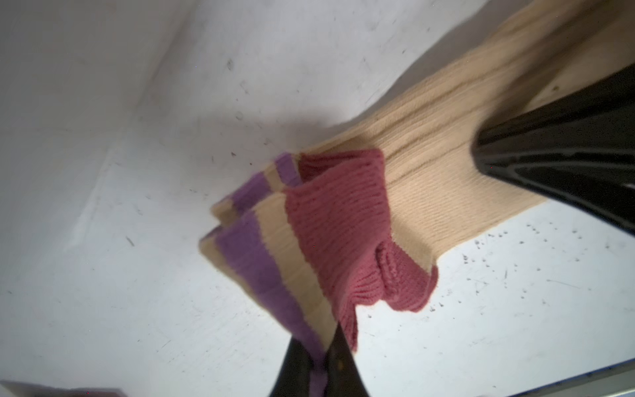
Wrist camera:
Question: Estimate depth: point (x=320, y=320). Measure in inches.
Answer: 2.7 in

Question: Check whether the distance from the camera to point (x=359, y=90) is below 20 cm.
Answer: yes

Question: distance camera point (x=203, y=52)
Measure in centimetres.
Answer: 10.0 cm

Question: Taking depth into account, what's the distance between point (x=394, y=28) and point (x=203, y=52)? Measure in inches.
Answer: 3.3 in

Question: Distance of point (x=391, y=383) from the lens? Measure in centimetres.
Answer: 18.9 cm

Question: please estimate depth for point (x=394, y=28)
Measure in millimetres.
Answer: 90 mm

